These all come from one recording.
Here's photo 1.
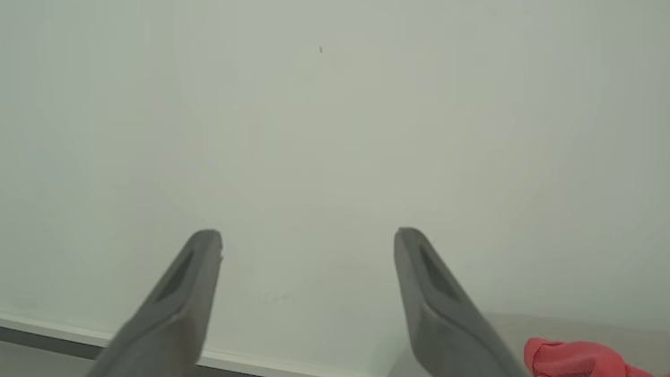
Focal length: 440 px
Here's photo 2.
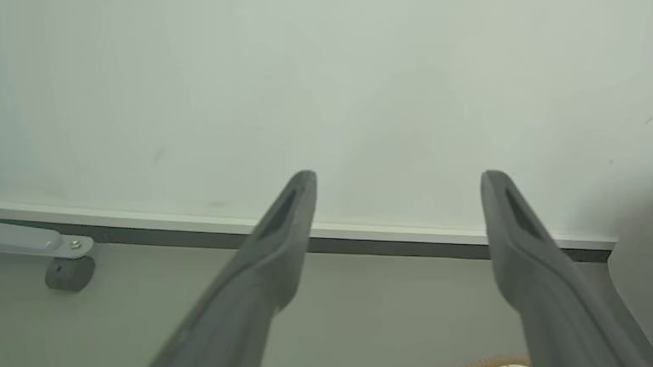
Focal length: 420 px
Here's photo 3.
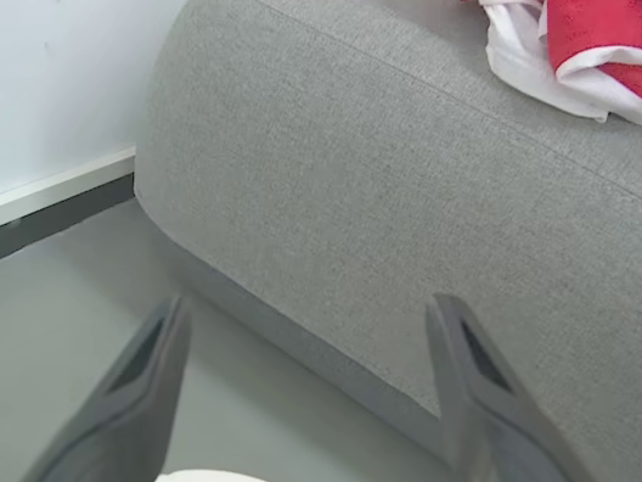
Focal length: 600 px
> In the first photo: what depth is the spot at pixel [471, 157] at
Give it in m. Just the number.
0.571
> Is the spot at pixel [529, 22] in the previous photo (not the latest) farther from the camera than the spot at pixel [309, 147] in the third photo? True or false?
true
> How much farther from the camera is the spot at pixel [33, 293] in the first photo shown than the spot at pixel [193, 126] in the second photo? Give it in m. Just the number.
0.118
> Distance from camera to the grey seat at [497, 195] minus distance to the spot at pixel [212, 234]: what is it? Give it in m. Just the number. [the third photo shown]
-0.102
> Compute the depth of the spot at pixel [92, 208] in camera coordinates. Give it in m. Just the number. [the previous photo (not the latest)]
0.737
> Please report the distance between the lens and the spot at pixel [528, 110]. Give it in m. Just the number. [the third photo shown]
0.399
